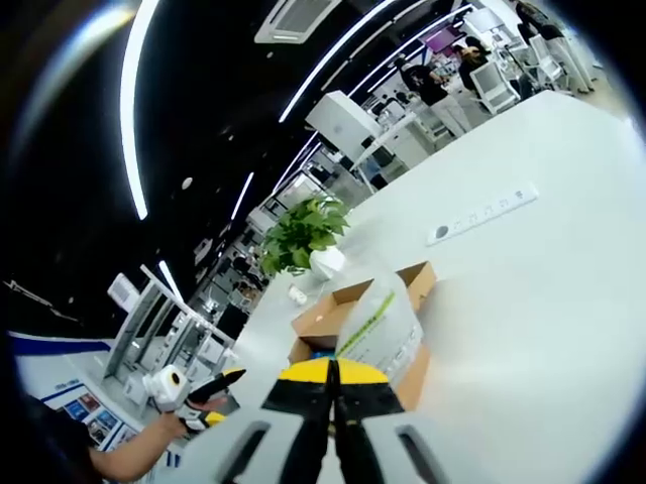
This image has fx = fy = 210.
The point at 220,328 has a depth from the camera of 93.9 inches.
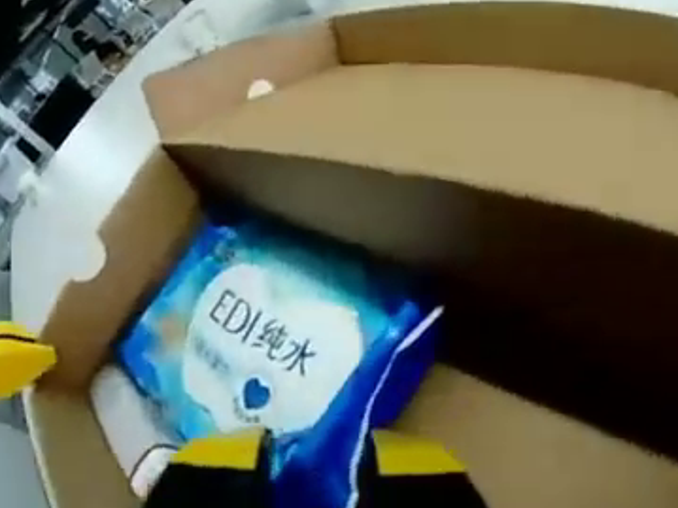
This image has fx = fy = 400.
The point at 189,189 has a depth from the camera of 8.5 inches.
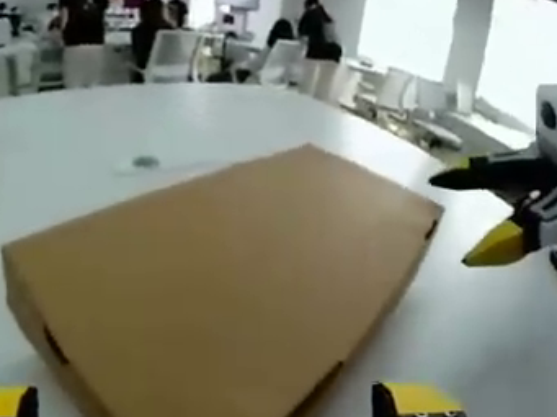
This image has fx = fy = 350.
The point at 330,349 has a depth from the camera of 5.3 inches.
